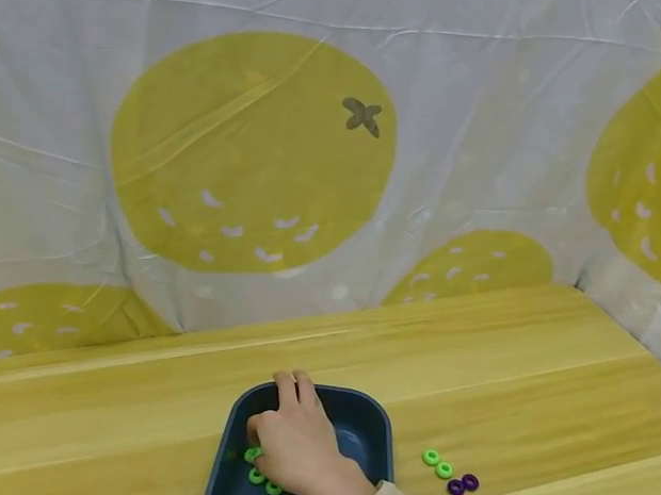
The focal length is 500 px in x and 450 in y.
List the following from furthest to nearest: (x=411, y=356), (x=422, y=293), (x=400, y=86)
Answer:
(x=422, y=293)
(x=411, y=356)
(x=400, y=86)

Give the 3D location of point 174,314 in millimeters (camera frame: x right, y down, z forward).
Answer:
(-208, 99, 666)

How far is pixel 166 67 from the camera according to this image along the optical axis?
18.06 inches

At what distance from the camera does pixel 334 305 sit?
745mm

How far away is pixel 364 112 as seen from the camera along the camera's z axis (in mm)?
565

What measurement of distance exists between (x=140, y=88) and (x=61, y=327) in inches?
14.13

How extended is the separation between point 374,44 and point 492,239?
0.372 metres

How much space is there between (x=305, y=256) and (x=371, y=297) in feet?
0.475

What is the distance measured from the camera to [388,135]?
0.593 m

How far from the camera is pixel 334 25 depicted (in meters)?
0.491

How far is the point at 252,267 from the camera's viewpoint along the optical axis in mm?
651

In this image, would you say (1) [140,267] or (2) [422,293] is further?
(2) [422,293]

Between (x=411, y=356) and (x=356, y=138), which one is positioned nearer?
(x=356, y=138)

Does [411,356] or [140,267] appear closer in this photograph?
[140,267]

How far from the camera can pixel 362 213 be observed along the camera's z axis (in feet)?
2.145

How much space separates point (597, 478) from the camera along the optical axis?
0.557 meters

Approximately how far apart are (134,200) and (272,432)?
300mm

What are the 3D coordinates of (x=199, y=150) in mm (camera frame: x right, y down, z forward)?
(-137, -113, 520)

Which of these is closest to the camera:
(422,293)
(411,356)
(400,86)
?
(400,86)

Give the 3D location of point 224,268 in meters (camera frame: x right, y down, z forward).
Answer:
(-0.134, 0.029, 0.634)

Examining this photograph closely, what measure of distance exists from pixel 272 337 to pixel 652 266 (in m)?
0.547

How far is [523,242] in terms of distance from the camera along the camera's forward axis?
0.770 meters

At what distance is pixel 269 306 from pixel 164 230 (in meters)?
0.205
